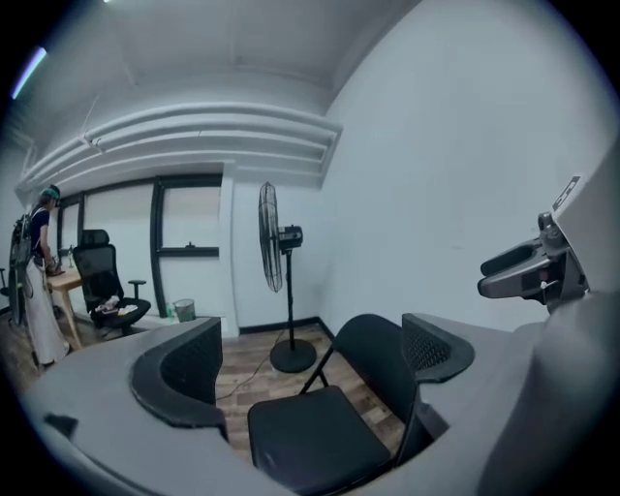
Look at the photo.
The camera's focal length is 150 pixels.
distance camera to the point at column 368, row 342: 0.40 m.
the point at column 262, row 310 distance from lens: 1.48 m.
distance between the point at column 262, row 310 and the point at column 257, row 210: 1.06 m.
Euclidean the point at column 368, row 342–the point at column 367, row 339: 0.01 m.
